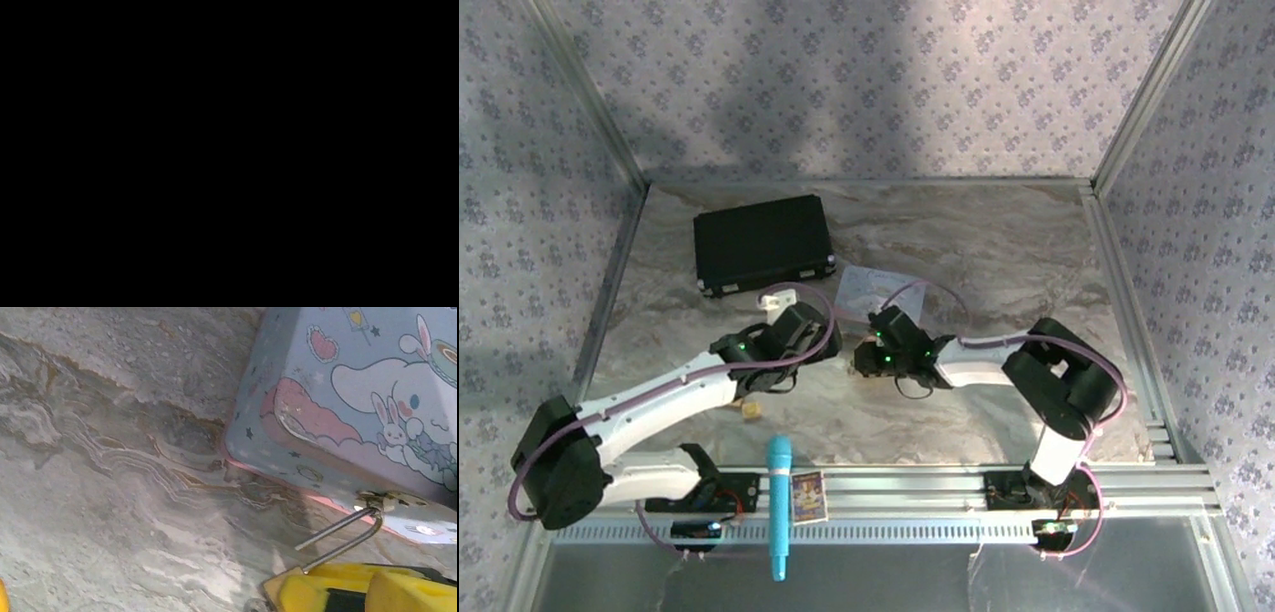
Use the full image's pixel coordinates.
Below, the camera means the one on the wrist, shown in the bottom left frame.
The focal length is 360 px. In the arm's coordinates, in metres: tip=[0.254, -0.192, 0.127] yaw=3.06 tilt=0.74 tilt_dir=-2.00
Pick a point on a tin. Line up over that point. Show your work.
Tin: at (339, 378)
Going straight down, the gripper lands at: (124, 571)
Gap right in the picture ≈ 0.087 m
Gap up in the picture ≈ 0.090 m
Picture right, in the arm's axes = (cos(yaw), sin(yaw)) = (cos(3.06), sin(3.06)) = (-0.997, 0.082)
Picture up, in the arm's axes = (-sin(yaw), cos(yaw)) = (-0.082, -0.997)
Move = gap right × picture right + gap up × picture up = 0.087 × (-0.997, 0.082) + 0.090 × (-0.082, -0.997) = (-0.094, -0.083) m
Goal = tip + move = (0.254, -0.192) + (-0.094, -0.083) = (0.160, -0.275) m
Distance to move = √((-0.094)² + (-0.083)²) = 0.125 m
Lined up already (within 0.02 m)? 0.125 ≥ 0.02, so no
